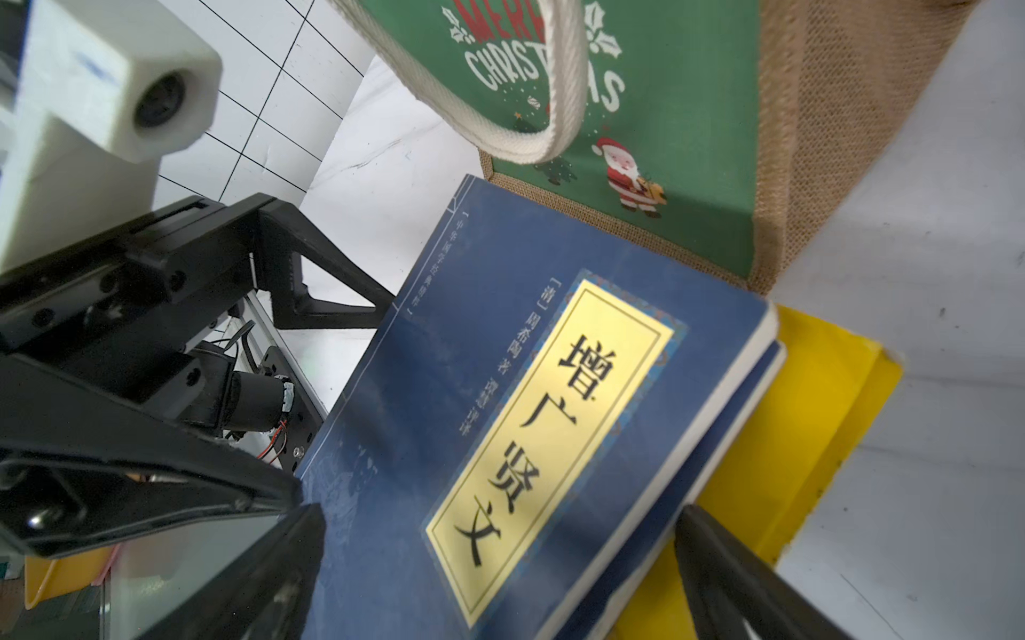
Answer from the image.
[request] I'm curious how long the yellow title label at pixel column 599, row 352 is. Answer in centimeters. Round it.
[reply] Somewhere around 9 centimeters.
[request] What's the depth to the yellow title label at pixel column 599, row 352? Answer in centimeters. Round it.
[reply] Approximately 10 centimeters.
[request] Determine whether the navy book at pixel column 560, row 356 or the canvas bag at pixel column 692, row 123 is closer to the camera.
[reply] Should be the navy book.
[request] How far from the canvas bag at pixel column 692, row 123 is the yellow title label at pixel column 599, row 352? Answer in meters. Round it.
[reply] My estimate is 0.10 meters.
